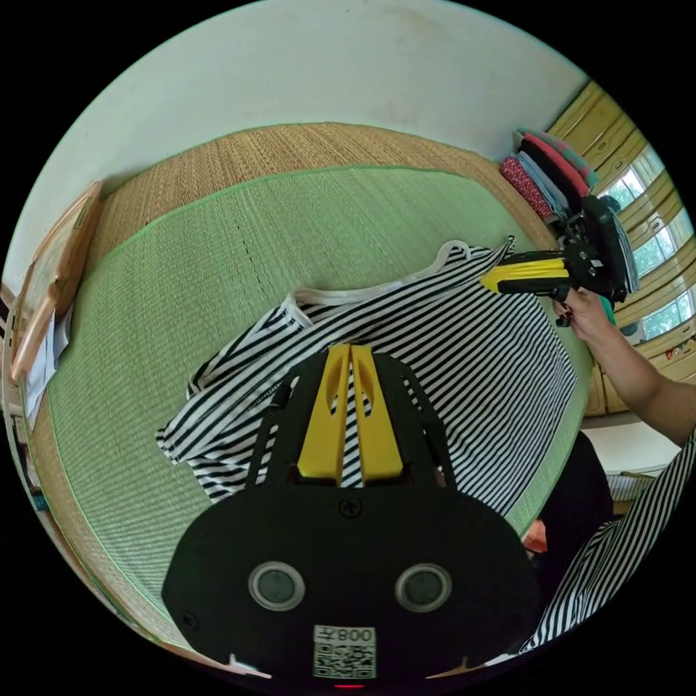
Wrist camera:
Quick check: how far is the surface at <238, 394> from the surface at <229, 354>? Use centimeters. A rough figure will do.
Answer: That's roughly 3 cm.
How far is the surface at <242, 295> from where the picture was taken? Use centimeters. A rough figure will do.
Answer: Close to 17 cm.
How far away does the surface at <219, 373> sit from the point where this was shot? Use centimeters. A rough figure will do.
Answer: I'd estimate 15 cm.
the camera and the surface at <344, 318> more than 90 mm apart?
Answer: yes
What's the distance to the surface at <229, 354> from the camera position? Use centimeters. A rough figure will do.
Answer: Maybe 15 cm.
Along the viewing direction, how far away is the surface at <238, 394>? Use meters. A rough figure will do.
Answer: It's about 0.15 m away.
